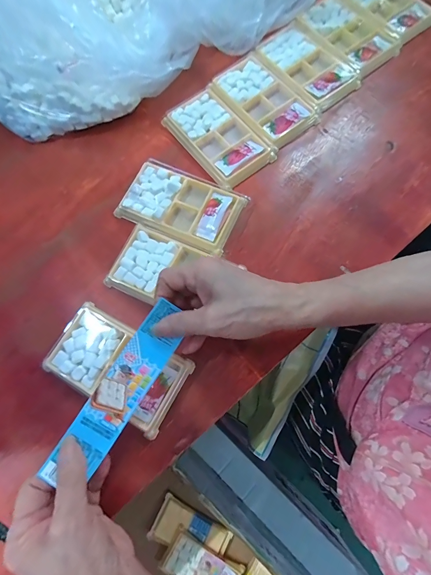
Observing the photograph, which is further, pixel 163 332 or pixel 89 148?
pixel 89 148

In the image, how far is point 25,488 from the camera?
9.12 inches

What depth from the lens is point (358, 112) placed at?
1.271 ft

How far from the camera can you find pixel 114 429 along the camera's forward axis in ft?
0.837

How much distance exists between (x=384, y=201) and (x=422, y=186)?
5.0cm

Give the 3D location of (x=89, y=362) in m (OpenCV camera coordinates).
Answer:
(-0.127, 0.075, 0.305)

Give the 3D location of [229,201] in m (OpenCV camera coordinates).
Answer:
(0.016, -0.100, 0.352)

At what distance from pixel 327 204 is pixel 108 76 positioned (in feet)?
0.965

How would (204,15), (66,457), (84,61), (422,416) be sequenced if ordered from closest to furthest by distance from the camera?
(66,457) < (422,416) < (84,61) < (204,15)

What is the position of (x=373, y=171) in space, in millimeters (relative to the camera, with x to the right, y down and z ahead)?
(190, -139, 365)

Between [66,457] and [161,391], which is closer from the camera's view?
[66,457]

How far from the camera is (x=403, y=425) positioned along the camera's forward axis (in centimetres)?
29.9

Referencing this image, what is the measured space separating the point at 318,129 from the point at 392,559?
43.9 cm

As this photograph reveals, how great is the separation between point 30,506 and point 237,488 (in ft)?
1.637

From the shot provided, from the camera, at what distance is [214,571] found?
0.543 meters

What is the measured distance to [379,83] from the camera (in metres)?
0.402

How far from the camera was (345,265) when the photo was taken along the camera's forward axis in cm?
33.7

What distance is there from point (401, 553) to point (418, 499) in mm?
40

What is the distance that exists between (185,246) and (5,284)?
0.218 m

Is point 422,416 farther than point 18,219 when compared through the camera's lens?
No

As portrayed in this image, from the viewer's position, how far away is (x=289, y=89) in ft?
1.285

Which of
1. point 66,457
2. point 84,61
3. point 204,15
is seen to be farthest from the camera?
point 204,15

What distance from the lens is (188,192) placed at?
364 mm
